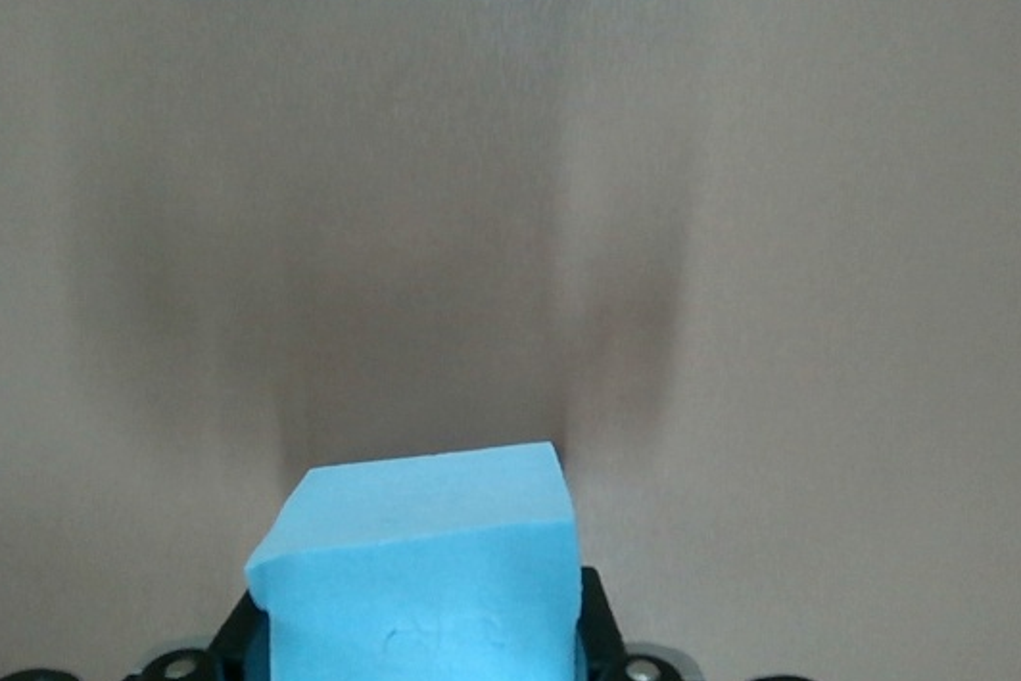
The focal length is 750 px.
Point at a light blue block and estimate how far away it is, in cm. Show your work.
Position in the image: (417, 580)
Endpoints: (270, 650), (575, 615)
Span in pixels = sqrt((575 - 270)**2 + (650 - 615)**2) = 307 px
Real span ~ 5.4 cm
Depth = focal length * real span / span in pixels = 750 * 5.4 / 307 = 13.2 cm
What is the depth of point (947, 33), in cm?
16.9
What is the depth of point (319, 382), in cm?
18.1
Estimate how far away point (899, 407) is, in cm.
18.3
